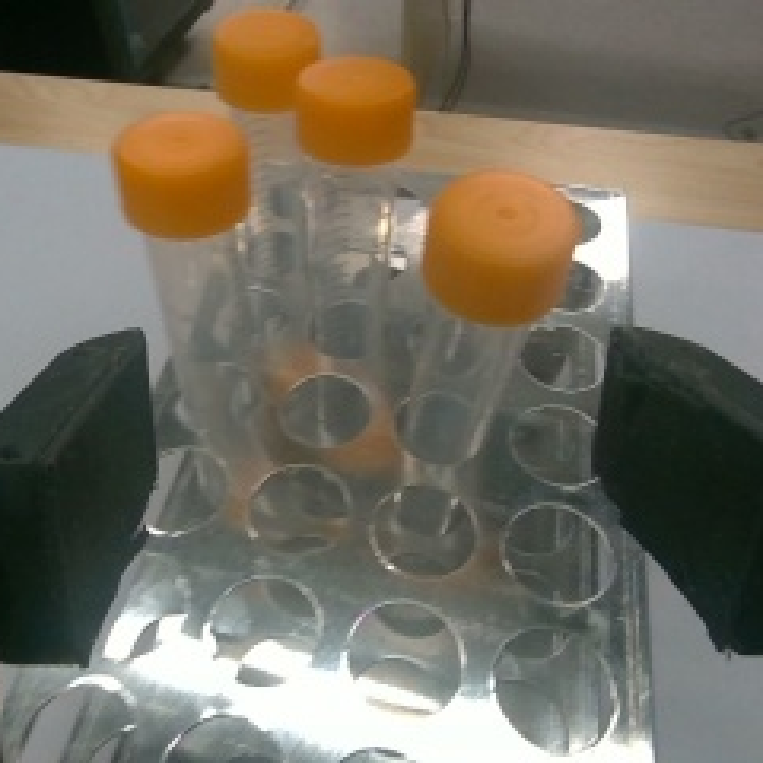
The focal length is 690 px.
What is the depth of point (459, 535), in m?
0.124
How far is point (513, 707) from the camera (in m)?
0.105
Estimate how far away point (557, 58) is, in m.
1.753
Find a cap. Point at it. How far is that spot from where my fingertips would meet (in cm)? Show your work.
Where the fingertips would meet: pixel (381, 422), depth ≈ 11.2 cm
Cap: pixel (179, 151), depth ≈ 10.3 cm
Forward = object depth - fingertip depth = 10.3 - 11.2 = -0.9 cm
Right of the fingertips ≈ -3.1 cm
Down from the fingertips ≈ -4.1 cm
Straight-line distance = sqrt(forward^2 + right^2 + down^2) = sqrt((-0.9)^2 + (-3.1)^2 + (-4.1)^2) = 5.2 cm
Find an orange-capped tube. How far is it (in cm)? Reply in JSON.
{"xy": [503, 236], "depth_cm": 9.1}
